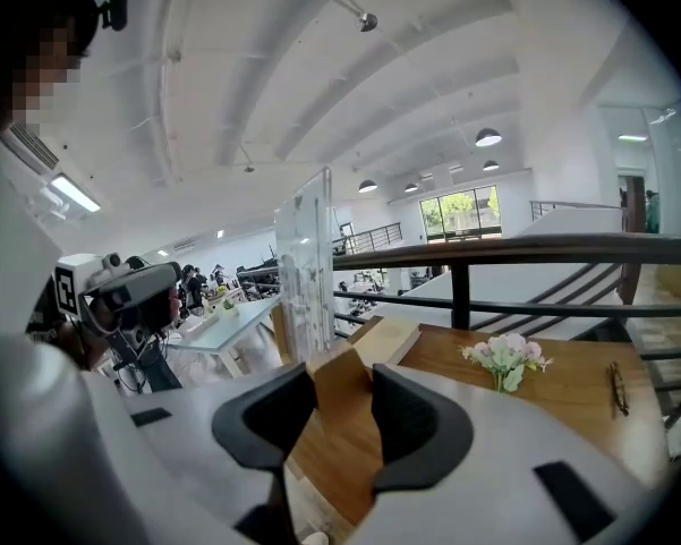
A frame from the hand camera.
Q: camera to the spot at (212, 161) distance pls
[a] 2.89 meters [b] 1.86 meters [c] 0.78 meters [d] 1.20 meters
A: [a]
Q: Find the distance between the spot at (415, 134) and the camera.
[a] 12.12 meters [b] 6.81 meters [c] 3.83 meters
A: [c]
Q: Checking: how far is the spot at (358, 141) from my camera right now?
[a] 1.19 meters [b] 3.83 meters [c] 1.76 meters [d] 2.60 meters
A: [b]
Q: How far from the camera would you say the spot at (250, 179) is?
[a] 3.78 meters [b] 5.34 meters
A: [a]
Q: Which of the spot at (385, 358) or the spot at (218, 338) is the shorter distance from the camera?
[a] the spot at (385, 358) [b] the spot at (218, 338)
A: [a]
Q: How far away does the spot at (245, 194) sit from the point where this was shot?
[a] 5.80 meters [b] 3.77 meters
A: [b]
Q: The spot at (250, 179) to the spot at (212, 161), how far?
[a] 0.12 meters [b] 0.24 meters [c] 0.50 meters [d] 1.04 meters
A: [d]
